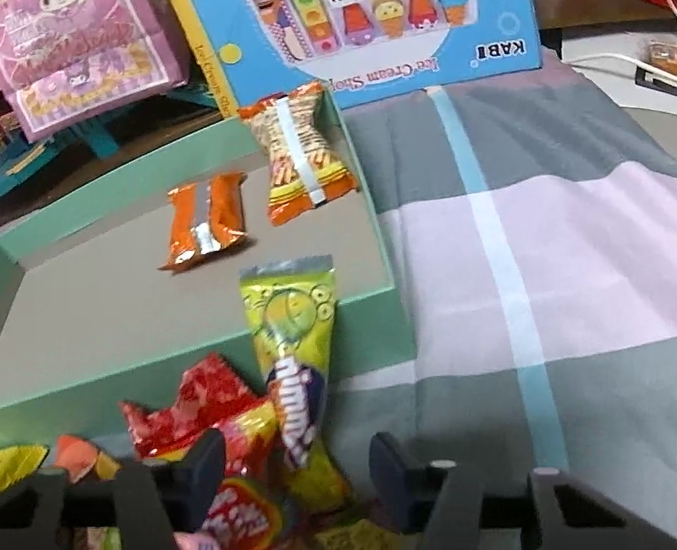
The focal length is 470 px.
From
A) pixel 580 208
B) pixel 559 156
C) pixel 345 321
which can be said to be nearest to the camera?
pixel 345 321

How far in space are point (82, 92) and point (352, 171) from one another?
0.319m

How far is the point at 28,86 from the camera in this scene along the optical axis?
41.0 cm

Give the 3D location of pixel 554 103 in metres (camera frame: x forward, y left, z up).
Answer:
(0.349, -0.181, 0.146)

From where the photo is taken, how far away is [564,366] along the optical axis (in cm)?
20.8

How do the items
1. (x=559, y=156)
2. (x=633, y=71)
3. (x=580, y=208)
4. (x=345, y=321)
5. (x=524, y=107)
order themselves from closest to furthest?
1. (x=345, y=321)
2. (x=580, y=208)
3. (x=559, y=156)
4. (x=524, y=107)
5. (x=633, y=71)

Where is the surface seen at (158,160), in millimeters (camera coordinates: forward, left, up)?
(384, 155, 103)

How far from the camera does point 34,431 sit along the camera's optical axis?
9.67 inches

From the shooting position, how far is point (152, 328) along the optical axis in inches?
12.16

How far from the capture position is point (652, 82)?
404 millimetres

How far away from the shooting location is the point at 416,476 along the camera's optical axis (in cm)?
9.1

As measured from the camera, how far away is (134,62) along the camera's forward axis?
1.371ft

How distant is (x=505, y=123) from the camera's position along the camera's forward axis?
347mm

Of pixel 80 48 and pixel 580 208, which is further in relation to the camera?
pixel 80 48

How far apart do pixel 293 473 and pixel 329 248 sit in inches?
6.34

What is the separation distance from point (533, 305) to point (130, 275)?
0.982 feet

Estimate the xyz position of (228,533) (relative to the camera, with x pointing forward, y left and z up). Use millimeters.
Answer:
(170, 44, -106)

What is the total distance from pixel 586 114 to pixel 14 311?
552 mm

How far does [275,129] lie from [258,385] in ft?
0.632

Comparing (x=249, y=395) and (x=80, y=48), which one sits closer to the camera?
(x=249, y=395)

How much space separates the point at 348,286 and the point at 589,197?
0.167m

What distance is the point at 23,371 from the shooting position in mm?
324

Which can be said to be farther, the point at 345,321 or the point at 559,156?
the point at 559,156
